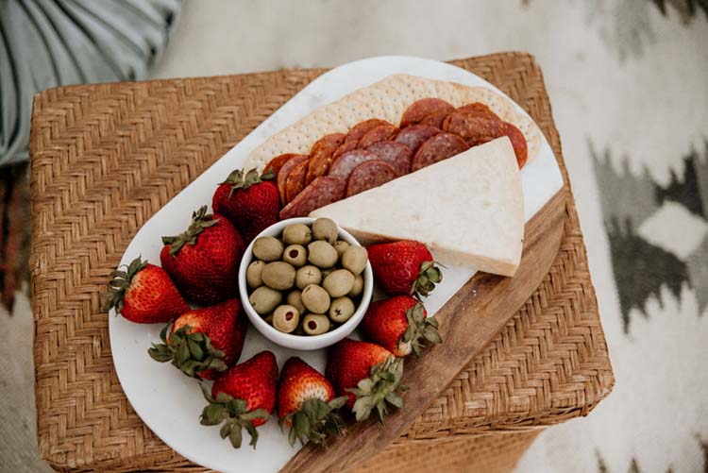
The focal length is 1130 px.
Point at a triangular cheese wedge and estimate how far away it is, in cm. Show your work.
Position in the image: (447, 209)
Endpoints: (310, 214), (523, 207)
Span in pixels = √((523 − 310)² + (214 − 207)²) = 213 px
Physical span ≈ 13.5 cm
Depth = focal length × physical span ÷ span in pixels = 1130 × 13.5 ÷ 213 = 71.6 cm
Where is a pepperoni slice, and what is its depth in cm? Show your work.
Position in the image: (315, 196)
Endpoints: (280, 216), (344, 180)
Span in pixels = √((344 − 280)² + (216 − 180)²) = 73 px
Physical span ≈ 4.6 cm
Depth = focal length × physical span ÷ span in pixels = 1130 × 4.6 ÷ 73 = 71.2 cm
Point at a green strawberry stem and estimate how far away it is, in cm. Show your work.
Position in the image: (188, 351)
Endpoints: (152, 344), (226, 363)
Span in pixels = √((226 − 152)² + (363 − 344)²) = 76 px
Physical span ≈ 4.3 cm
Depth = focal length × physical span ÷ span in pixels = 1130 × 4.3 ÷ 76 = 63.9 cm
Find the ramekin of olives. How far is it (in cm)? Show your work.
Position in the image: (305, 282)
Endpoints: (241, 262), (368, 303)
Span in pixels = √((368 − 241)² + (303 − 262)²) = 133 px
Physical span ≈ 7.7 cm
Depth = focal length × physical span ÷ span in pixels = 1130 × 7.7 ÷ 133 = 65.4 cm
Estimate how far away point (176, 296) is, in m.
0.672
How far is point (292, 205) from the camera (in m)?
0.703
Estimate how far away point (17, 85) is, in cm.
91.3
